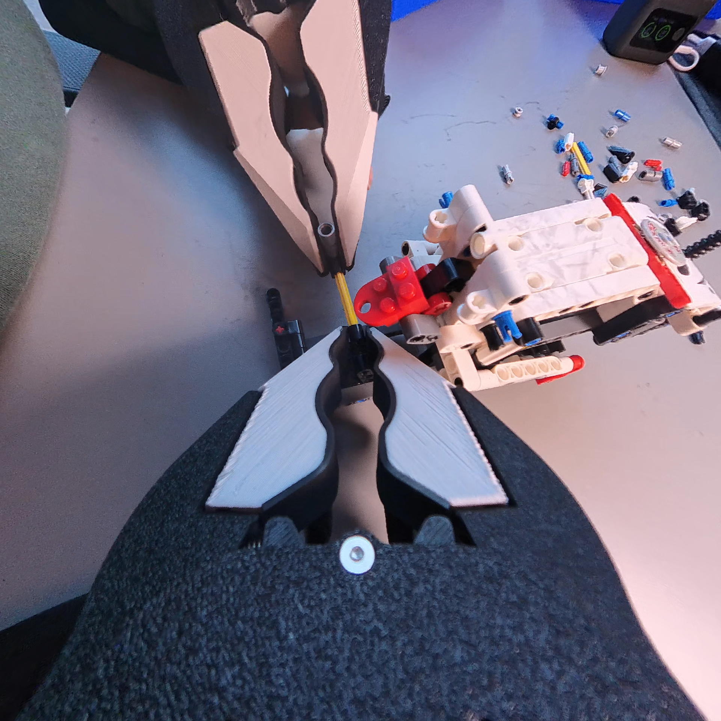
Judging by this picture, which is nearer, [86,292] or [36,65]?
[86,292]

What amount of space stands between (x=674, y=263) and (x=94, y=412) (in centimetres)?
25.7

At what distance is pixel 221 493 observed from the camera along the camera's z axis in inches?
2.57

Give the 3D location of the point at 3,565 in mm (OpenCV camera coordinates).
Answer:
(-140, 80, 119)

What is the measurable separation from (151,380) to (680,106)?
1.882 feet

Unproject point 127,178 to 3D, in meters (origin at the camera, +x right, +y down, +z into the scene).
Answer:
(-0.148, -0.115, 0.192)

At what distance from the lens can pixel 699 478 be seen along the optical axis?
177mm

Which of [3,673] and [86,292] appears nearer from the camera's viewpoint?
[3,673]

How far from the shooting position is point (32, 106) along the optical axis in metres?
0.180

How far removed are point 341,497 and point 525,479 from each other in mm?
98

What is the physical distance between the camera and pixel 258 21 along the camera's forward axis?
13.3 cm

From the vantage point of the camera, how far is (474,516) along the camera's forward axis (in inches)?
2.43

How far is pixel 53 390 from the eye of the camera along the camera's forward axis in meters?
0.143

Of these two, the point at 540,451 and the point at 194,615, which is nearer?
the point at 194,615

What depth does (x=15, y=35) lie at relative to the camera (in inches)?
7.03

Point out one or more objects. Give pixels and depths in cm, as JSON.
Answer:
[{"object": "lit screen", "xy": [655, 31], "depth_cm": 33.0}]

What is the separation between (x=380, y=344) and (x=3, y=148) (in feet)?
0.747

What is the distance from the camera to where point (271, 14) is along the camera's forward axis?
0.433ft
